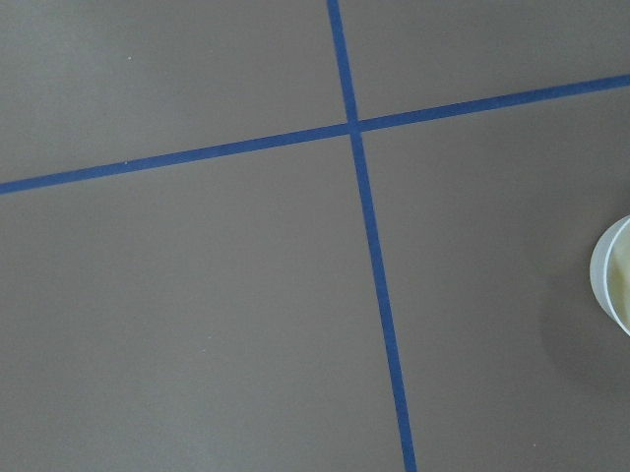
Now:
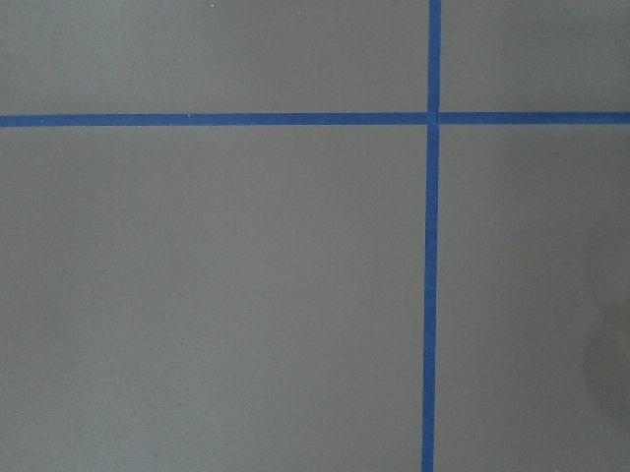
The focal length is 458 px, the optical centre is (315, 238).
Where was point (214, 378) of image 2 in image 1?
[215, 384]
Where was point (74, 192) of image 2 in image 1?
[61, 216]
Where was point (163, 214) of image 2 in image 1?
[150, 229]
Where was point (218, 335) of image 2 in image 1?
[215, 342]
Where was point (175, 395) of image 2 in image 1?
[180, 405]
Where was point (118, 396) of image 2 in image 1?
[124, 411]
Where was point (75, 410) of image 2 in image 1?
[84, 429]
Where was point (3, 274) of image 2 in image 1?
[1, 303]
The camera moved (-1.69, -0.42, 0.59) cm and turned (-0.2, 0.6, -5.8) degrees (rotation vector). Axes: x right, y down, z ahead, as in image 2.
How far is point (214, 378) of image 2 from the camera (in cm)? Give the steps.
In image 1: (215, 384)
Lens distortion: small
Without the rotation = (215, 384) rotated by (0.2, -0.6, 5.8) degrees = (196, 372)
Shift in x = 196 − 214 = -18 px
Pixels from centre = 196 − 315 = -119 px
Depth = (focal length × move right − pixels from centre × move ahead) / shift = (458 × (-1.69) − (-119) × 0.59) / (-18) = (-774.02 − (-70.21)) / (-18) = -703.81 / (-18) = 39.1 cm
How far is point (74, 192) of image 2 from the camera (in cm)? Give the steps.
In image 1: (61, 216)
Lens distortion: small
Without the rotation = (61, 216) rotated by (0.2, -0.6, 5.8) degrees = (58, 188)
Shift in x = 58 − 74 = -16 px
Pixels from centre = 58 − 315 = -257 px
Depth = (focal length × move right − pixels from centre × move ahead) / shift = (458 × (-1.69) − (-257) × 0.59) / (-16) = (-774.02 − (-151.63)) / (-16) = -622.39 / (-16) = 38.9 cm
